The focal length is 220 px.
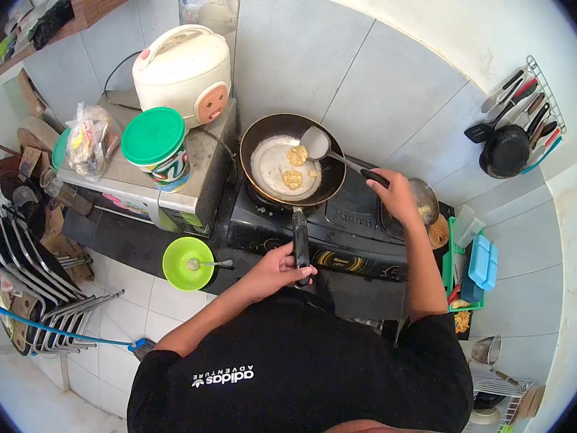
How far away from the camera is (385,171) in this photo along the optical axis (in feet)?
1.482

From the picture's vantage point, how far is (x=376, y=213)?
686mm

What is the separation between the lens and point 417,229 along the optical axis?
392 millimetres

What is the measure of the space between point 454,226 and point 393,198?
0.667m

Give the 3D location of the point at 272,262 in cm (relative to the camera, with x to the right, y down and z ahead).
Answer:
(-3.0, 8.4, 39.8)

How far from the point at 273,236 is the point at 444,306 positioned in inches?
18.80

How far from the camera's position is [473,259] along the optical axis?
0.687m

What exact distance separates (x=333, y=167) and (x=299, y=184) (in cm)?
12.3

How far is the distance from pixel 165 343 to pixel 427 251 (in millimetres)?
547

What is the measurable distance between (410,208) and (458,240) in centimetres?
65.3

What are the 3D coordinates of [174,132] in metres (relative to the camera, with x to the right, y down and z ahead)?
(-0.173, -0.127, 0.287)

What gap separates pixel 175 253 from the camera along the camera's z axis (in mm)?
574

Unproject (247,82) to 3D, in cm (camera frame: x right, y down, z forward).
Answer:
(-12.0, -39.3, 56.0)

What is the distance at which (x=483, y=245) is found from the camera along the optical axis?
2.321ft

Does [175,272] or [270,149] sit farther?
[270,149]

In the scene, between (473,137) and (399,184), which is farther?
(473,137)

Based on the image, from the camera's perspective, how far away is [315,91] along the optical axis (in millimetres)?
562

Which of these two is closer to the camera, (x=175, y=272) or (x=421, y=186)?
(x=175, y=272)

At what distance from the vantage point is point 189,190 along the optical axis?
0.430 m

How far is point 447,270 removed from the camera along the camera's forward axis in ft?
2.543

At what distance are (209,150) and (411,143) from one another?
653mm
